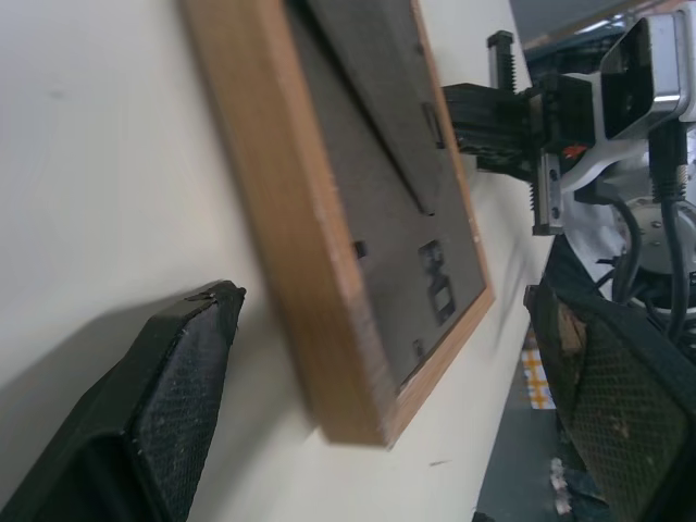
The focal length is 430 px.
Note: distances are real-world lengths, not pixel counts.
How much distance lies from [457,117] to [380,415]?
0.16 metres

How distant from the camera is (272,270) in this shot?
10.6cm

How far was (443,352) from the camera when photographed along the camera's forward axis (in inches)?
5.72

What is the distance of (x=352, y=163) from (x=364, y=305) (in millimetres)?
37

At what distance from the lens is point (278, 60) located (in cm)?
9.2

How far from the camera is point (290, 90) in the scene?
0.308 feet

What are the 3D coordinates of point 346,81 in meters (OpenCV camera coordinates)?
(0.000, -0.049, 0.114)

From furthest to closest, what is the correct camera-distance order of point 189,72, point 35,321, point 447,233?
point 447,233
point 189,72
point 35,321

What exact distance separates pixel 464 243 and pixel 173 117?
0.13 m

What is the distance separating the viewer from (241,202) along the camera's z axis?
0.11 meters

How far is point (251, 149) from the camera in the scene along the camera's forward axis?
3.87 inches

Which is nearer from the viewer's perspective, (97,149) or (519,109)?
(97,149)

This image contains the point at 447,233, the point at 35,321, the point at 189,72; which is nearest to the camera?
the point at 35,321

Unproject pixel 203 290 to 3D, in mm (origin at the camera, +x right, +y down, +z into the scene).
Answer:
(-31, 6, 91)

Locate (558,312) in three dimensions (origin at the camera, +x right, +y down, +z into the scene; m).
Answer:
(0.043, 0.010, 0.088)

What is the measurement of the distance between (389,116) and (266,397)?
93mm

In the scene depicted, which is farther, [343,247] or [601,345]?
[343,247]

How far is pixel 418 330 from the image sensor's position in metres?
0.13

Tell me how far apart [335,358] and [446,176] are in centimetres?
10.7

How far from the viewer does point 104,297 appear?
0.08 m

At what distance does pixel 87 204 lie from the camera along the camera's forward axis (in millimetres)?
79

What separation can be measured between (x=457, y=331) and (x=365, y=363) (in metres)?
0.07

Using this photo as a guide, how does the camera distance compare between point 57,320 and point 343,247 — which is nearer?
point 57,320
